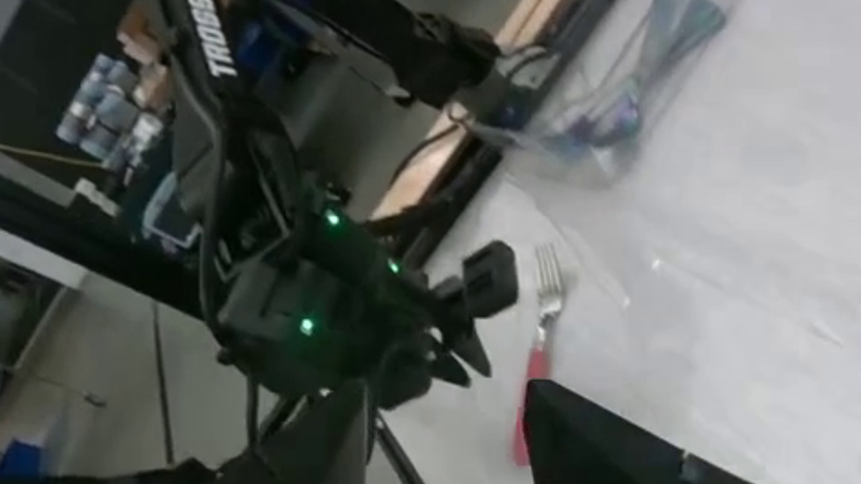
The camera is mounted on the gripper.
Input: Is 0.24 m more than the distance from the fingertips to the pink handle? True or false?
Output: False
